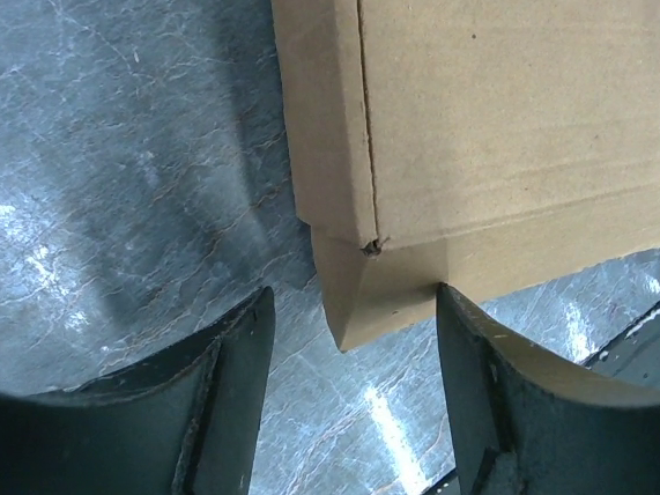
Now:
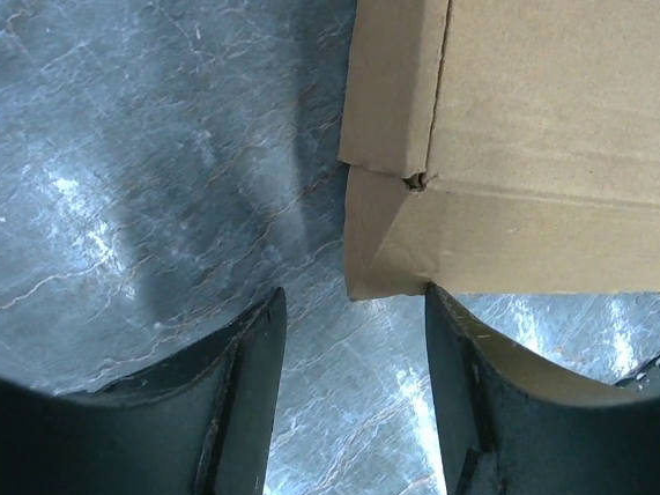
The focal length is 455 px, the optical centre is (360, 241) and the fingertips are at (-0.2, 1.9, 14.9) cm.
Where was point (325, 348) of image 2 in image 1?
[279, 362]
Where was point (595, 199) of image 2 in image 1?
[535, 210]
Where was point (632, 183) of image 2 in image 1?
[565, 186]
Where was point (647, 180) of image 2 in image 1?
[578, 180]
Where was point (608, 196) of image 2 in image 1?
[546, 204]
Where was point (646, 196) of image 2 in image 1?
[580, 193]
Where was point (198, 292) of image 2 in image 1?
[146, 312]
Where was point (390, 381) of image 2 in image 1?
[345, 390]
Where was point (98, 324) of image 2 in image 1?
[41, 351]
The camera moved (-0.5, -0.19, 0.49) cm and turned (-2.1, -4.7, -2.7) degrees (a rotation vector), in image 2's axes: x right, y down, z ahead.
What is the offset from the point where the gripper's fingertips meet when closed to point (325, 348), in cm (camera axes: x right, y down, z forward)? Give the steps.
Same point in image 1: (279, 362)
Lens distortion: small
With the camera's turn undone = (279, 362) rotated by (2.1, 4.7, 2.7) degrees = (312, 340)
Parallax in x = 312 − 325 = -13 px
Pixels from centre = 312 − 360 = -48 px
Depth = (focal length × move right − pixels from centre × move ahead) ÷ parallax = (455 × (-0.5) − (-48) × 0.49) ÷ (-13) = (-227.5 − (-23.52)) ÷ (-13) = -203.98 ÷ (-13) = 15.7 cm
Right of the camera = (x − centre x) × depth ÷ focal length = (325 − 360) × 15.7 ÷ 455 = -1.2 cm
Down from the camera = (y − centre y) × depth ÷ focal length = (348 − 241) × 15.7 ÷ 455 = 3.7 cm
Offset = (right, down, depth) − fingertips = (-1.2, 3.7, 15.7) − (-0.2, 1.9, 14.9) = (-1.0, 1.8, 0.8) cm
If I closed now, would that point be between the fingertips? maybe
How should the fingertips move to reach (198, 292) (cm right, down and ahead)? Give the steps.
Same point in image 1: (146, 312)
Lens distortion: small
With the camera's turn undone = (146, 312) rotated by (2.1, 4.7, 2.7) degrees = (188, 284)
Parallax in x = 188 − 198 = -10 px
Pixels from centre = 188 − 360 = -172 px
Depth = (focal length × move right − pixels from centre × move ahead) ÷ parallax = (455 × (-0.5) − (-172) × 0.49) ÷ (-10) = (-227.5 − (-84.28)) ÷ (-10) = -143.22 ÷ (-10) = 14.3 cm
Right of the camera = (x − centre x) × depth ÷ focal length = (198 − 360) × 14.3 ÷ 455 = -5.1 cm
Down from the camera = (y − centre y) × depth ÷ focal length = (292 − 241) × 14.3 ÷ 455 = 1.6 cm
Offset = (right, down, depth) − fingertips = (-5.1, 1.6, 14.3) − (-0.2, 1.9, 14.9) = (-4.9, -0.3, -0.6) cm
If I closed now, would that point be between the fingertips? maybe
